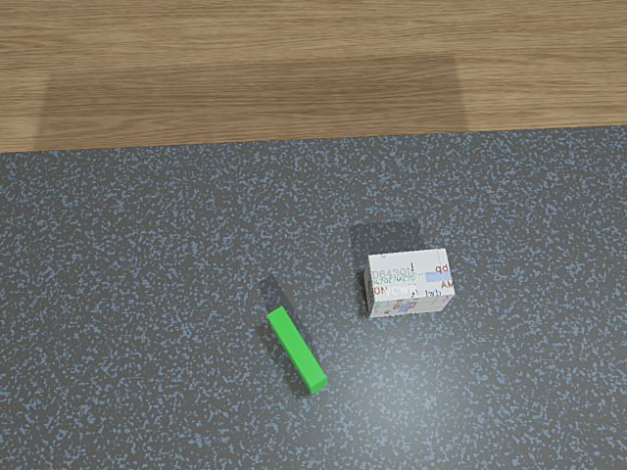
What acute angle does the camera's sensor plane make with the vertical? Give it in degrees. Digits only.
66

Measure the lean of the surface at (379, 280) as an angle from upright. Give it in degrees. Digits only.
90

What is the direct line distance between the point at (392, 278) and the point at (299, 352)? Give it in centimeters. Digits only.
10.4

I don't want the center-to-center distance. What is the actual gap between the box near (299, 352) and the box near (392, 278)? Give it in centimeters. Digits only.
7.0

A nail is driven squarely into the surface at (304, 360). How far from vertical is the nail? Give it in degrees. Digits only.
0

